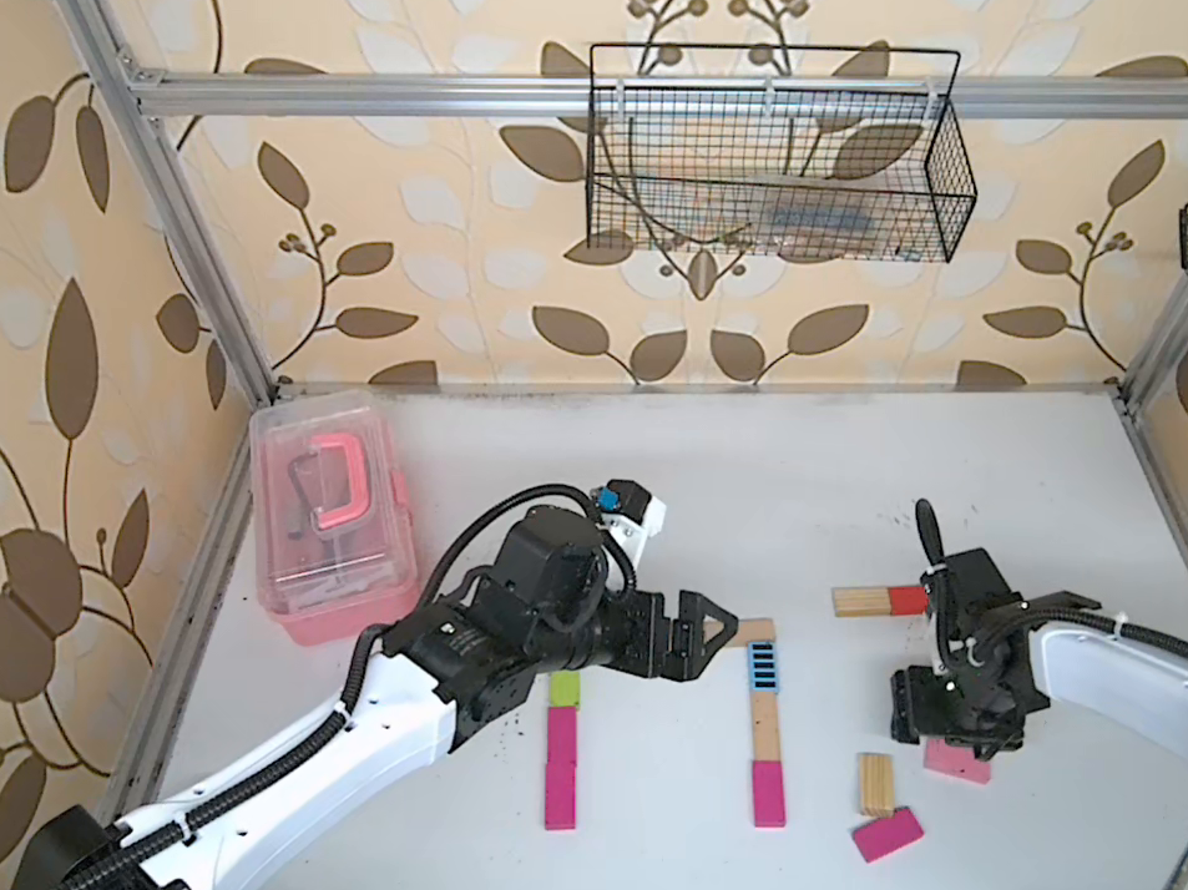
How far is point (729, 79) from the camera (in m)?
0.938
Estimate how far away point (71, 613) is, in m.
0.886
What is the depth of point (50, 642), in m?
0.858
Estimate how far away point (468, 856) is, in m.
1.110
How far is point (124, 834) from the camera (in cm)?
43.7
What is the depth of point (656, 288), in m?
1.141
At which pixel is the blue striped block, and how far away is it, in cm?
(766, 665), 95.6 cm
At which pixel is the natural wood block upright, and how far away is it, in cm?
(764, 706), 93.5 cm
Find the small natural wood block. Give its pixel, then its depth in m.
(874, 769), 0.886 m
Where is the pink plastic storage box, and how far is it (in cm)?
(335, 545), 96.9 cm
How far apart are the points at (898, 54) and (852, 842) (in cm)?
76.9
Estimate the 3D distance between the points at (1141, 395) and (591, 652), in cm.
93.8
